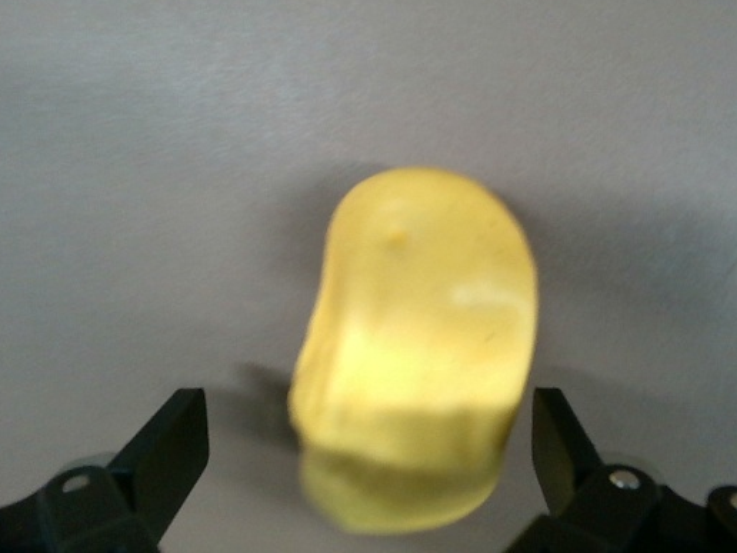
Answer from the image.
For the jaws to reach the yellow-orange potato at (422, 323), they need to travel 1.4 centimeters to the right, 4.1 centimeters up and 3.3 centimeters back.
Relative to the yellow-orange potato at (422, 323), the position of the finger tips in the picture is lower.
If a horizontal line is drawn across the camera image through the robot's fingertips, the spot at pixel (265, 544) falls below it.
